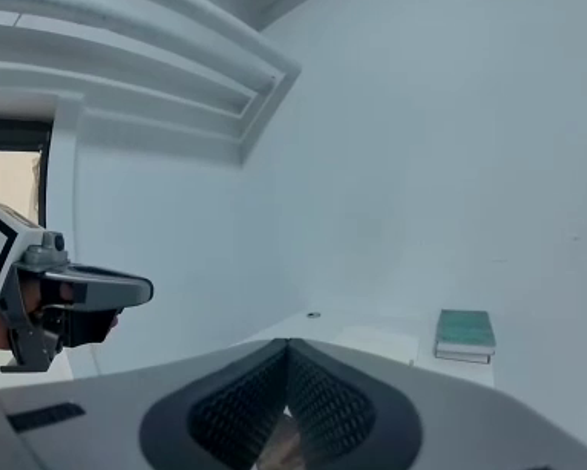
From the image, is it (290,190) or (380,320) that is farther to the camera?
(290,190)

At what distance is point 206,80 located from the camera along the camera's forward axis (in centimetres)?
107.5

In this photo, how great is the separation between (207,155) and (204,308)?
2.862ft

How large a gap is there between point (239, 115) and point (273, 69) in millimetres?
374

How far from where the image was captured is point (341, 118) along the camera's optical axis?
99.1cm

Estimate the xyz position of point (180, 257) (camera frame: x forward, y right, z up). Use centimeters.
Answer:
(111.5, -58.1, -12.3)

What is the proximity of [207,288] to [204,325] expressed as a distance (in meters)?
0.21

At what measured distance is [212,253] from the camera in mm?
1265

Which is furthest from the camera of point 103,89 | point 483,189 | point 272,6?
point 272,6

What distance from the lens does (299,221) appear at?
1187 mm

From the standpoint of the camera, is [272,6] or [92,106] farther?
[272,6]

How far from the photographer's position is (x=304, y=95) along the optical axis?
109.5 cm

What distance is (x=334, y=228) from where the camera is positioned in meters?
1.07

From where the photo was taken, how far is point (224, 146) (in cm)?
132.5

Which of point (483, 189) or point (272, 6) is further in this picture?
point (272, 6)

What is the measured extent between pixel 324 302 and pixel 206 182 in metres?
0.91

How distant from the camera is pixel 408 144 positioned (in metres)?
0.83

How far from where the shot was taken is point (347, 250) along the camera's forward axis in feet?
3.41

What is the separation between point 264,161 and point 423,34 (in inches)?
40.37

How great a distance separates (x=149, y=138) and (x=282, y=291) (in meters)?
1.08

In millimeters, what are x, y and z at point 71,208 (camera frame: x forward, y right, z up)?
(711, -898, 93)

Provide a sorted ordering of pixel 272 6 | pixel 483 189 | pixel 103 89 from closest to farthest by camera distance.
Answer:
pixel 483 189 < pixel 103 89 < pixel 272 6

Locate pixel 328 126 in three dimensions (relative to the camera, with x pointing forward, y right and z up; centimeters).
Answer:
(103.4, 17.2, 51.9)
